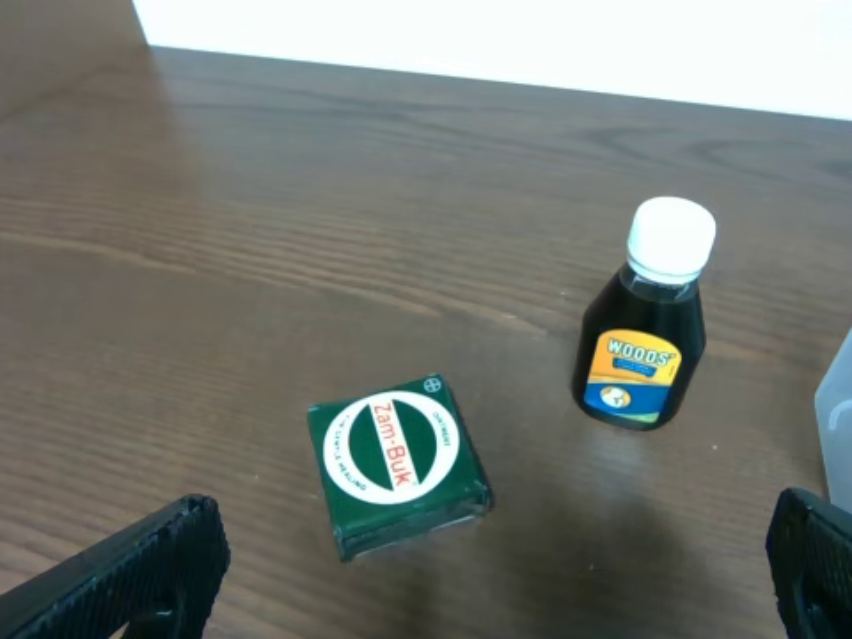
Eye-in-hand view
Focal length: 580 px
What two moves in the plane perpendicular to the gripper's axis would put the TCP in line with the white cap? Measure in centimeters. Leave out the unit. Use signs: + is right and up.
(7.2, 1.0)
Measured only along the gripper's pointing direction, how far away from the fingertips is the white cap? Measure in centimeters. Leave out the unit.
13.8
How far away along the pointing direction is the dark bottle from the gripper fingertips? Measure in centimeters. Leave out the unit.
14.1
